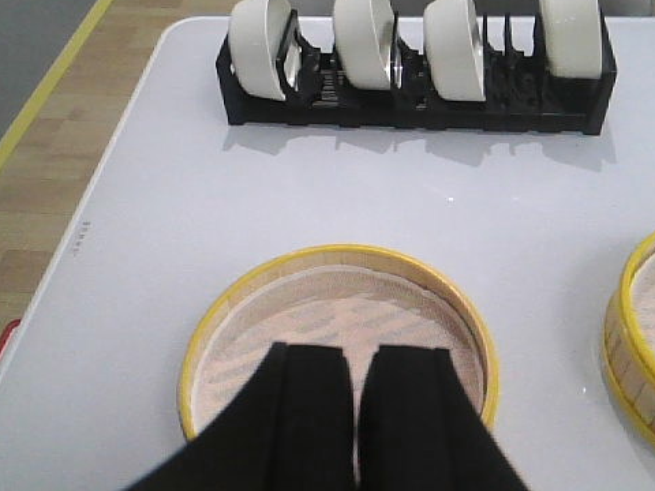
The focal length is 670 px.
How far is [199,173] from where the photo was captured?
0.706 metres

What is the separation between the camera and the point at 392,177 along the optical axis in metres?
0.679

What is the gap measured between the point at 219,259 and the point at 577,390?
331 mm

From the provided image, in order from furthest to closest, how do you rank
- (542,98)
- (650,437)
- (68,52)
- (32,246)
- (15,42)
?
1. (68,52)
2. (15,42)
3. (32,246)
4. (542,98)
5. (650,437)

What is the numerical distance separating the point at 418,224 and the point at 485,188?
0.082 m

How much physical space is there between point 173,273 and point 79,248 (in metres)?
0.100

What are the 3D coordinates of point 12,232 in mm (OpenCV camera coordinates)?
(-822, -34, 1806)

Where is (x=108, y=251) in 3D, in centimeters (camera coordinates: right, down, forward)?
(-20.6, 0.6, 64.4)

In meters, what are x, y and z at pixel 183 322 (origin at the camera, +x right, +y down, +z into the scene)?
(-0.124, 0.066, 0.584)

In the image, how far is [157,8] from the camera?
249.9 centimetres

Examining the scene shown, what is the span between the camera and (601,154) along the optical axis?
0.678 metres

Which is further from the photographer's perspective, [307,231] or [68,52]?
[68,52]

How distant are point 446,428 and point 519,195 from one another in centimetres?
58.9

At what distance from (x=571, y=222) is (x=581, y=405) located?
191 mm

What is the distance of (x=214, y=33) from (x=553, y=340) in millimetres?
589

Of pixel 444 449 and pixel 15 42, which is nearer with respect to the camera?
pixel 444 449

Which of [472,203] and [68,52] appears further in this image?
[68,52]

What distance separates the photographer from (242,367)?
51.9 centimetres

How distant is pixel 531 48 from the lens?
0.801 metres

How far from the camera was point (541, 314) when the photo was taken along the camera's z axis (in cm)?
55.7

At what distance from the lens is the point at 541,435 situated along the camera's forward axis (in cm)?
48.7

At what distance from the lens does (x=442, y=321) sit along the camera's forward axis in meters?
0.518

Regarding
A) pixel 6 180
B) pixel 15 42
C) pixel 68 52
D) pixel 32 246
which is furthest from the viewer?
pixel 68 52
